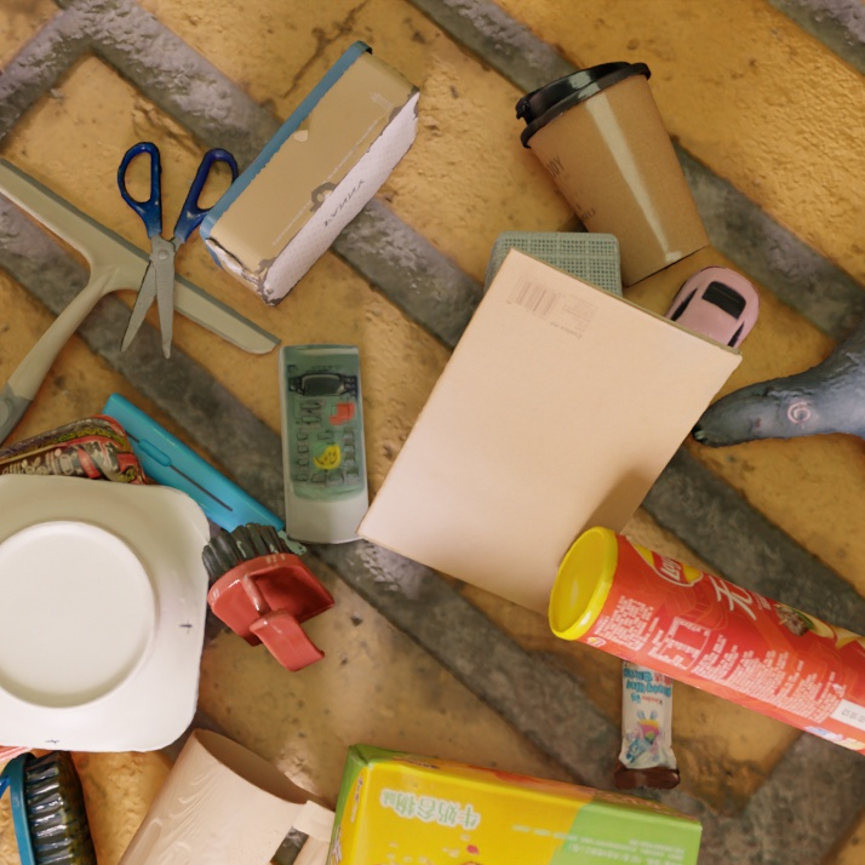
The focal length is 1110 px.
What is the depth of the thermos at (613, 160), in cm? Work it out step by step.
Edges: (571, 73), (644, 279)
Physical size across the line of sight ≈ 14.6 cm
Apparent size = √((644 - 571)² + (279 - 73)²) = 219 px
Distance from the camera = focal length · physical size / apparent size = 1110 · 14.6 / 219 = 74.0 cm
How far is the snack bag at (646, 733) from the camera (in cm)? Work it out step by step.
Edges: (647, 668), (646, 788)
Physical size across the line of sight ≈ 7.7 cm
Apparent size = √((647 - 646)² + (788 - 668)²) = 120 px
Distance from the camera = focal length · physical size / apparent size = 1110 · 7.7 / 120 = 71.2 cm
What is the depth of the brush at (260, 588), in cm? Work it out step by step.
Edges: (213, 536), (321, 658)
Physical size across the line of sight ≈ 9.9 cm
Apparent size = √((321 - 213)² + (658 - 536)²) = 163 px
Distance from the camera = focal length · physical size / apparent size = 1110 · 9.9 / 163 = 67.4 cm
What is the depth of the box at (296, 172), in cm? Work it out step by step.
Edges: (400, 74), (228, 273)
Physical size across the line of sight ≈ 17.6 cm
Apparent size = √((400 - 228)² + (273 - 74)²) = 263 px
Distance from the camera = focal length · physical size / apparent size = 1110 · 17.6 / 263 = 74.3 cm
